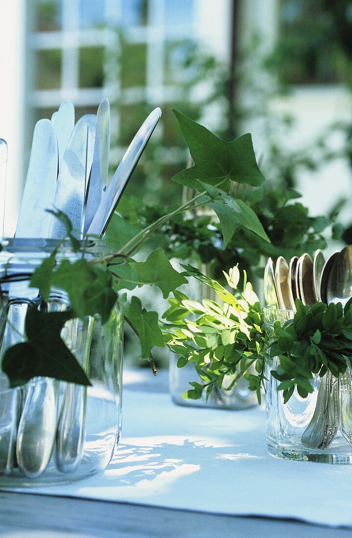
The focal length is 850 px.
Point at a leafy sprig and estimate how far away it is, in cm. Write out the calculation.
Location: (218, 335)
Edges: (190, 265), (259, 401)
Span in pixels = sqrt((259 - 190)**2 + (401 - 265)**2) = 153 px
Physical span ~ 10.6 cm
Depth = focal length * physical span / span in pixels = 850 * 10.6 / 153 = 58.9 cm
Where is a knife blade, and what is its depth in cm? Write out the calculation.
Location: (98, 163)
Edges: (85, 232), (107, 100)
Span in pixels = sqrt((107 - 85)**2 + (232 - 100)**2) = 134 px
Physical span ~ 8.9 cm
Depth = focal length * physical span / span in pixels = 850 * 8.9 / 134 = 56.5 cm
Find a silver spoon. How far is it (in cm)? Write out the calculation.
Location: (326, 390)
Edges: (321, 448), (333, 254)
Span in pixels = sqrt((333 - 321)**2 + (448 - 254)**2) = 194 px
Physical span ~ 12.8 cm
Depth = focal length * physical span / span in pixels = 850 * 12.8 / 194 = 56.1 cm
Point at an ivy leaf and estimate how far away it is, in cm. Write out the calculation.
Location: (216, 158)
Edges: (173, 112), (264, 179)
Span in pixels = sqrt((264 - 173)**2 + (179 - 112)**2) = 113 px
Physical span ~ 7.3 cm
Depth = focal length * physical span / span in pixels = 850 * 7.3 / 113 = 54.9 cm
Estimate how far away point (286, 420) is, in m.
0.567
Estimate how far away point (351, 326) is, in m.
0.542
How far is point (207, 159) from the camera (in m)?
0.556
